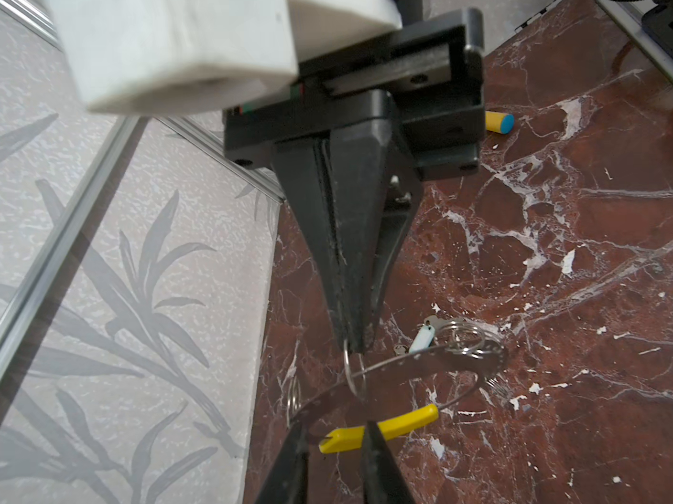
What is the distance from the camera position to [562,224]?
37.4cm

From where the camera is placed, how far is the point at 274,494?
66 mm

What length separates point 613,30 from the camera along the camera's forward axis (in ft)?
1.400

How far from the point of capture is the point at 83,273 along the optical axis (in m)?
0.525

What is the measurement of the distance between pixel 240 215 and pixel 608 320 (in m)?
0.736

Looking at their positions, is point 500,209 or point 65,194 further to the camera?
point 65,194

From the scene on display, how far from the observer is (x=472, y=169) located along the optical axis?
0.142 meters

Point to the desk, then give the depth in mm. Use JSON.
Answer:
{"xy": [622, 267], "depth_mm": 320}

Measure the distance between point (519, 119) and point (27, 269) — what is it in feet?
2.474

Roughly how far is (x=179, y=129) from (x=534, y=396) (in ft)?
2.697

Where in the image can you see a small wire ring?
(348, 375)

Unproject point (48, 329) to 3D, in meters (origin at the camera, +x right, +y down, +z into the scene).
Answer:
(-0.424, 0.107, 0.467)

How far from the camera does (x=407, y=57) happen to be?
0.349 feet

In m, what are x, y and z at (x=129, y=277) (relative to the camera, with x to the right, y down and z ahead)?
(-0.374, 0.043, 0.575)

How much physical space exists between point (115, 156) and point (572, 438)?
0.767 metres

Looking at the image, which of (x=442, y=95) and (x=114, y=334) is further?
(x=114, y=334)

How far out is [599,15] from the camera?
45.1 cm

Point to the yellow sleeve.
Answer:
(403, 419)

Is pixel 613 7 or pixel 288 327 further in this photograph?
pixel 288 327

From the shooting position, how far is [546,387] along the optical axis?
323 mm
